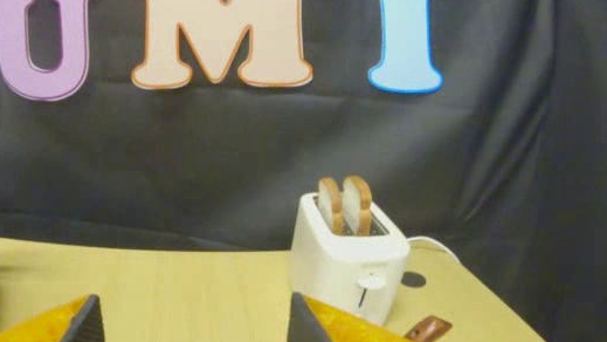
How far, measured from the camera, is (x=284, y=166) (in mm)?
827

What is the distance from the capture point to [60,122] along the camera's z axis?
68.2 cm

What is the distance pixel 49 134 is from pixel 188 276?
0.477m

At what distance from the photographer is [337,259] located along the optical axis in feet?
1.523

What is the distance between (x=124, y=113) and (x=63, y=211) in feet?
1.028

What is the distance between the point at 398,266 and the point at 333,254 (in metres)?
0.092

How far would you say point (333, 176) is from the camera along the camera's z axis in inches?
33.13

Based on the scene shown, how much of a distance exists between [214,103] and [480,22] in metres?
0.690

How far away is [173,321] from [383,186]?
557 mm

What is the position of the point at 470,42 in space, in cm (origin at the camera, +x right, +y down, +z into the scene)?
(42.8, -33.3, 80.2)

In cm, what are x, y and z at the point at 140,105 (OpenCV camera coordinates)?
(-33.5, -15.5, 71.8)

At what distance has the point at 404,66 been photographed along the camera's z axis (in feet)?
2.625

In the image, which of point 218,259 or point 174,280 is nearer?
point 174,280

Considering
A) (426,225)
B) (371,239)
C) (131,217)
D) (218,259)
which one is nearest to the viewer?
(371,239)

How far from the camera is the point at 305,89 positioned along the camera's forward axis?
2.586ft

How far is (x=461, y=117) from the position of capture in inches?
32.94

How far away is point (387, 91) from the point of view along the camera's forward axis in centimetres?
81.4

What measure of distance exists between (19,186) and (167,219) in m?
0.380

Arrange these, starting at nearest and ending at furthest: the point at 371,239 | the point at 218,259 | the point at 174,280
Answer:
the point at 371,239 < the point at 174,280 < the point at 218,259

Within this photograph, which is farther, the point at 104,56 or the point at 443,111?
the point at 443,111

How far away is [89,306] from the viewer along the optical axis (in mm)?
115

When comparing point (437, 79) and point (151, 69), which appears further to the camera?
point (437, 79)

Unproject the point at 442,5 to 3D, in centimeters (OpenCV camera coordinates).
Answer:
(36.1, -42.8, 77.7)
